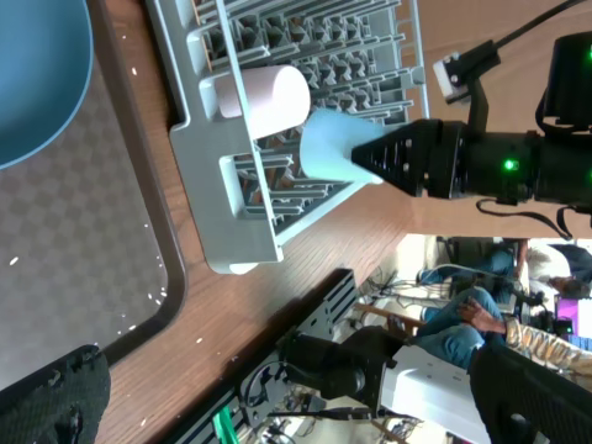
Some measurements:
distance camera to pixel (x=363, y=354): 447 millimetres
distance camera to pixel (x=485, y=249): 3259 millimetres
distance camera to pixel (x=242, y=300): 491 millimetres
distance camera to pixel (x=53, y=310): 309 millimetres
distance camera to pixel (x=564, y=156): 302 millimetres
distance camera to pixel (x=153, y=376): 390 millimetres
